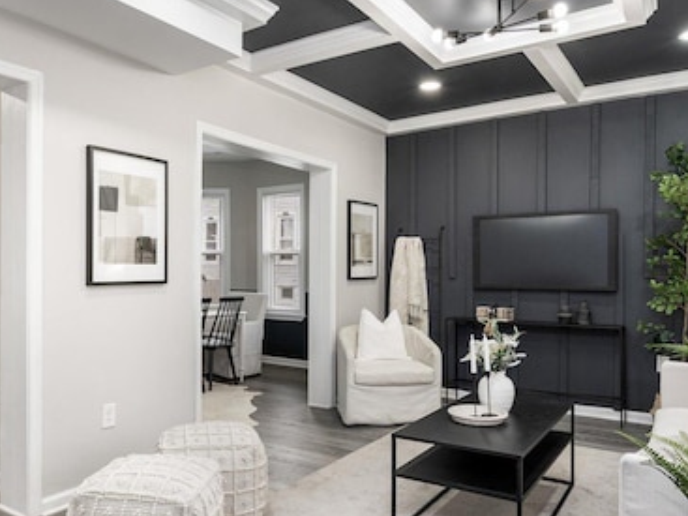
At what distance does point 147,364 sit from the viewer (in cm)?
354

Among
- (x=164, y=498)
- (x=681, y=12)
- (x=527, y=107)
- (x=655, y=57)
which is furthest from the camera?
(x=527, y=107)

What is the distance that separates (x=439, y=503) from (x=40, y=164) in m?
2.78

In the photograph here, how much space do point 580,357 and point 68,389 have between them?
4.21 m

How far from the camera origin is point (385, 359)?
16.5ft

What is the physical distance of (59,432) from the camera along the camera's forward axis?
119 inches

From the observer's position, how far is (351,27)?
145 inches

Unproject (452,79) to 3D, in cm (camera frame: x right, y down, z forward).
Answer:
(86, -142, 477)

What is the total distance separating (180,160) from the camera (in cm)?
381

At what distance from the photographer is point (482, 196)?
578 cm

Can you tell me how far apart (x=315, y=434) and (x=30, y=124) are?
2.93m

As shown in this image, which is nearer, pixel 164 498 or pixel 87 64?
pixel 164 498

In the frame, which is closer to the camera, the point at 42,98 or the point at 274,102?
the point at 42,98

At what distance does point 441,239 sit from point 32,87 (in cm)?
403

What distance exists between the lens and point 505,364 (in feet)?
10.6

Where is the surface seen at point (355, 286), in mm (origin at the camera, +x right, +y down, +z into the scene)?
(101, 277, 5701)

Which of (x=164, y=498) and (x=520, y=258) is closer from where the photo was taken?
(x=164, y=498)

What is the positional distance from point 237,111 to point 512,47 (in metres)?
1.93

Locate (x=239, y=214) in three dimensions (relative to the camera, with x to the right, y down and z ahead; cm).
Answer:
(-148, -60, 816)

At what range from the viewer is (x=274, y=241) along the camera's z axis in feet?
26.4

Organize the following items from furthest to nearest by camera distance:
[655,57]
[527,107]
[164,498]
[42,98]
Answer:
[527,107] > [655,57] > [42,98] > [164,498]

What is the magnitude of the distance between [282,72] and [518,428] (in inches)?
120

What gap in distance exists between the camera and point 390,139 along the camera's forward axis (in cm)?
629
